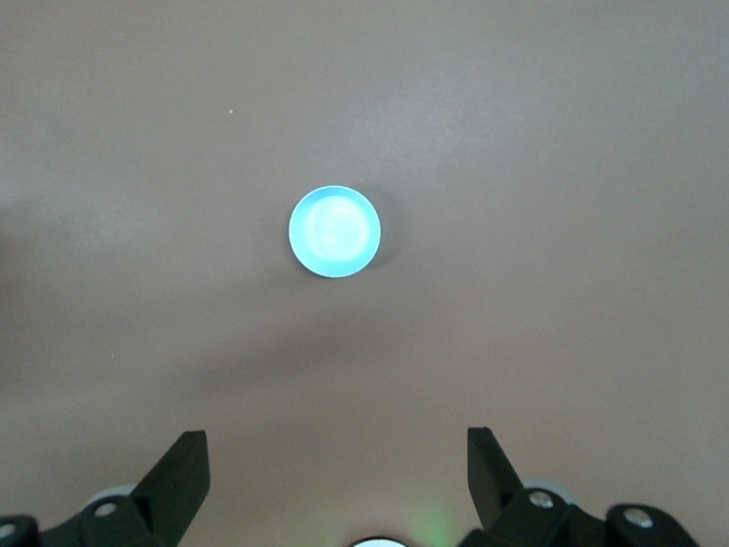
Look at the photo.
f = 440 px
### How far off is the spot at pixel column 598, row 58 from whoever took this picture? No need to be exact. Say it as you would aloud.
fifty-eight centimetres

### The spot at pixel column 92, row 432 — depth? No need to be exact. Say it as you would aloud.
sixty-eight centimetres

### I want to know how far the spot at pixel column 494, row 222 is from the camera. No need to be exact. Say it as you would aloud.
sixty-two centimetres

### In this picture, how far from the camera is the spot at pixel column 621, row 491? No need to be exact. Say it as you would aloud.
seventy centimetres

